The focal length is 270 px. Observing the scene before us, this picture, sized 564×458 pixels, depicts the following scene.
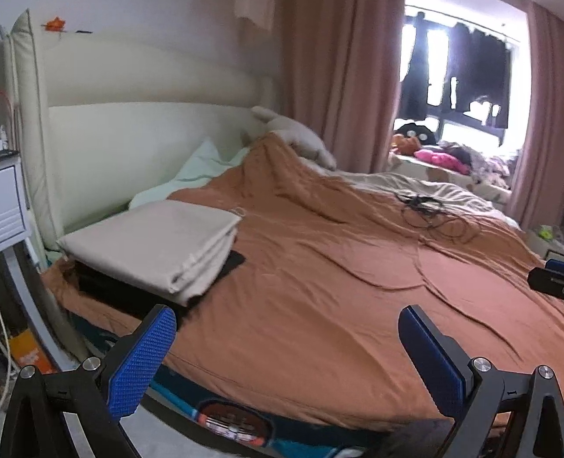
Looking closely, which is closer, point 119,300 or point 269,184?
point 119,300

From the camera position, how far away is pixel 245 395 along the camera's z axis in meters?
0.354

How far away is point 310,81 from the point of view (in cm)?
175.0

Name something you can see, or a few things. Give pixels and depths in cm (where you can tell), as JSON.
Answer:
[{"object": "folded beige cloth", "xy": [161, 243], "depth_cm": 48.5}, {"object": "cream padded headboard", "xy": [143, 135], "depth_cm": 87.2}, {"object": "wide bed", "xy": [326, 296], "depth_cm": 58.6}, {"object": "bright window", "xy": [437, 64]}]

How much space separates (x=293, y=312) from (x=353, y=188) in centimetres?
79.5

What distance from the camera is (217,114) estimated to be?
1.316 meters

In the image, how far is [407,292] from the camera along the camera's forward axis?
629 millimetres

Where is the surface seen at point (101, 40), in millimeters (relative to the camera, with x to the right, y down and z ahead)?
(-622, -645, 588)

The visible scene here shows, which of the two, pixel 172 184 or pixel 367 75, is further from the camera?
pixel 367 75

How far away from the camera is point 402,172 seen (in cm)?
179.8

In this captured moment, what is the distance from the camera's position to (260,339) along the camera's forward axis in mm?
442

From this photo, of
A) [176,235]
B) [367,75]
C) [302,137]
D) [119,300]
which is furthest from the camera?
[367,75]

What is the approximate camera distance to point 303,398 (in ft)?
1.139

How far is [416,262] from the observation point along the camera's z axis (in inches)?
30.67

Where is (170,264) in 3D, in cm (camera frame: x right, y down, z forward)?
(-18.7, 6.0, 42.2)

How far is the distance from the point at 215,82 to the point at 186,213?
990 millimetres

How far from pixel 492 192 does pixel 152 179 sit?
2.244 metres

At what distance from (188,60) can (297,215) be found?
0.886 meters
